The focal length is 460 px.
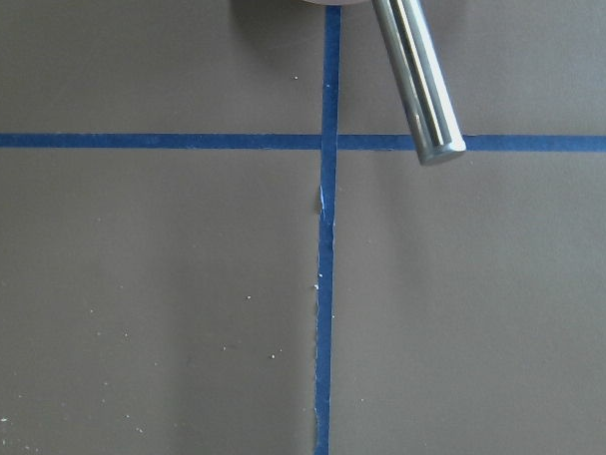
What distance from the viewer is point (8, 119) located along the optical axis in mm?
324

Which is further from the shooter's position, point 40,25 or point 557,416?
point 40,25

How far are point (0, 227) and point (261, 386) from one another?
0.216 m

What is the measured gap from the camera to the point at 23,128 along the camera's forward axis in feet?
1.060

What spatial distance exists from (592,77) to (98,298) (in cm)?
35.4

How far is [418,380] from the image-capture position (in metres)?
0.302

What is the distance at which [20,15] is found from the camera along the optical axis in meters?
0.319

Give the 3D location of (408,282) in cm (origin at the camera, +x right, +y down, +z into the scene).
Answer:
(6.9, 3.6, 29.9)

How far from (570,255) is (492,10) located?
6.34 inches

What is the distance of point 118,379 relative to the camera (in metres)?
0.326

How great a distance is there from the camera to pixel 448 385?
300mm

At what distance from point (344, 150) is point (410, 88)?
11.2cm

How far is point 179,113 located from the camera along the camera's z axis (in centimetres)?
31.0

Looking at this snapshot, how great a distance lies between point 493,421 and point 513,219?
0.132m

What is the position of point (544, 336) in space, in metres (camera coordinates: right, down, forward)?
(0.153, 0.069, 0.292)

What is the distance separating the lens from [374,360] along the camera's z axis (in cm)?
30.5

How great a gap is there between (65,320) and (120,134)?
0.449 feet

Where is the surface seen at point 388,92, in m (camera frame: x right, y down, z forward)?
(0.055, -0.087, 0.294)

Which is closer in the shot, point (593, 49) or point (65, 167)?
point (593, 49)

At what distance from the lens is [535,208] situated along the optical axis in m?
0.288
